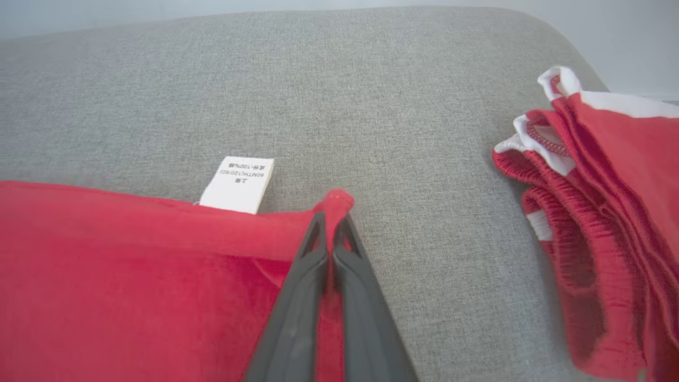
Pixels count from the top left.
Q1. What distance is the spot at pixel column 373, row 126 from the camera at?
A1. 178 millimetres.

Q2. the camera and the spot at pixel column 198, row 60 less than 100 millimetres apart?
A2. No.

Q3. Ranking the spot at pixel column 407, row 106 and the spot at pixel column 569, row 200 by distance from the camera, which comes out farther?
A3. The spot at pixel column 407, row 106.

